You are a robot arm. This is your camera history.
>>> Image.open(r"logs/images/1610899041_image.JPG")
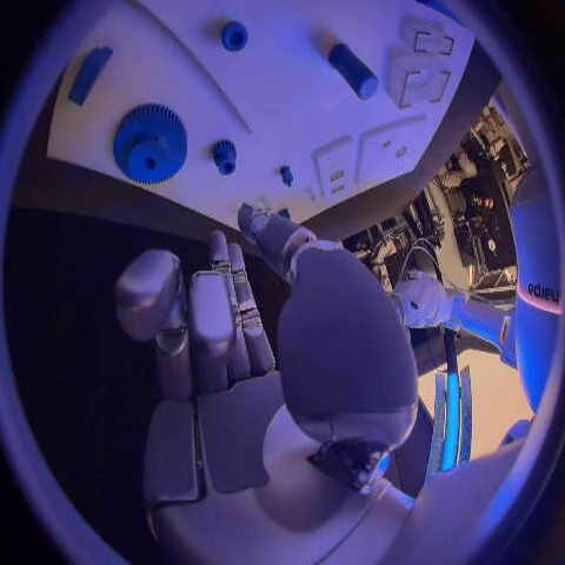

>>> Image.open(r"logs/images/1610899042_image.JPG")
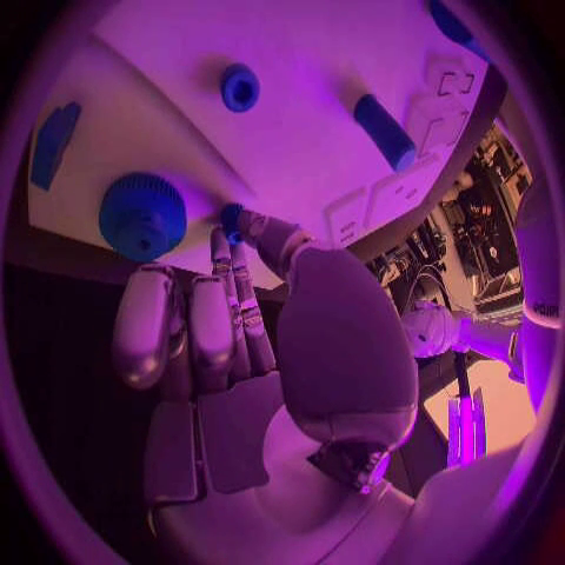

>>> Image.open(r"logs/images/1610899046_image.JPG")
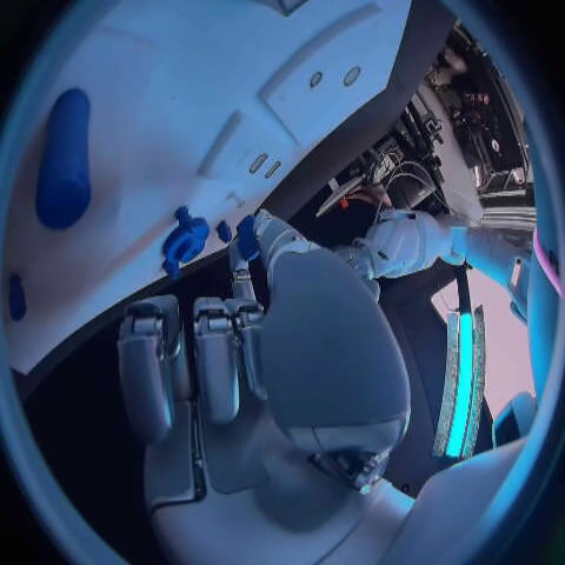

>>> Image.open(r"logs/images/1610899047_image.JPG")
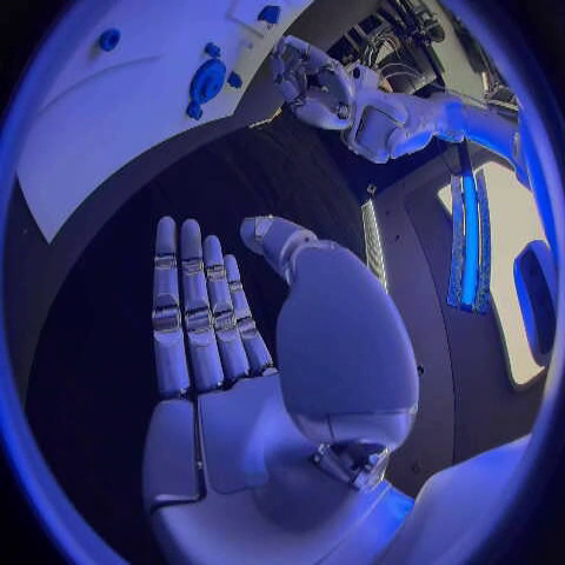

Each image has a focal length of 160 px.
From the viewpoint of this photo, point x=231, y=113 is 29.1 cm away.
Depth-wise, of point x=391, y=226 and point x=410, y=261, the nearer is point x=410, y=261.
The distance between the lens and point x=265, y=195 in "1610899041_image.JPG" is 21.8 cm.
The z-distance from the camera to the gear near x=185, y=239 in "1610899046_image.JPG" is 15.5 cm.
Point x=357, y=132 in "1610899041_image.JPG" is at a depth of 14.5 cm.
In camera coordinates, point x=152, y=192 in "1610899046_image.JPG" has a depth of 8.6 cm.
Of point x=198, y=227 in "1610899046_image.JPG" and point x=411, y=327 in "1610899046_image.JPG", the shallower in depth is point x=198, y=227 in "1610899046_image.JPG".
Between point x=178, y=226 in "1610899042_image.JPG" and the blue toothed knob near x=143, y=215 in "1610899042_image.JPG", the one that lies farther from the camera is point x=178, y=226 in "1610899042_image.JPG".
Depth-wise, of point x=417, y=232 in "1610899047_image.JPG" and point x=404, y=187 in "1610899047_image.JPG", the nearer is point x=417, y=232 in "1610899047_image.JPG".
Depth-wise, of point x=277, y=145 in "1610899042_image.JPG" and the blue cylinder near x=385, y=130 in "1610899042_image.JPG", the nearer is the blue cylinder near x=385, y=130 in "1610899042_image.JPG".
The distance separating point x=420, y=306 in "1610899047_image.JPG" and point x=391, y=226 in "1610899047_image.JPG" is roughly 102.6 cm.
